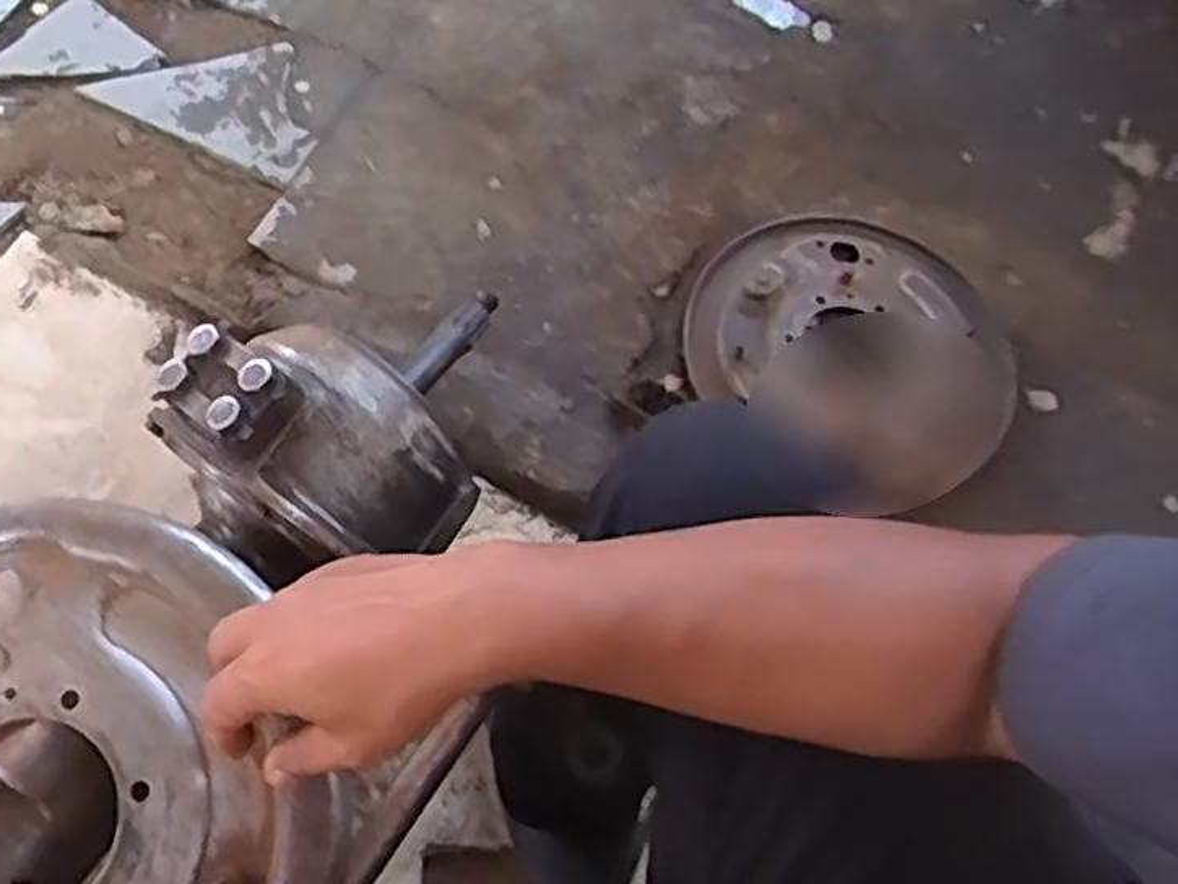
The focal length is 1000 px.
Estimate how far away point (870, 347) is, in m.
0.932
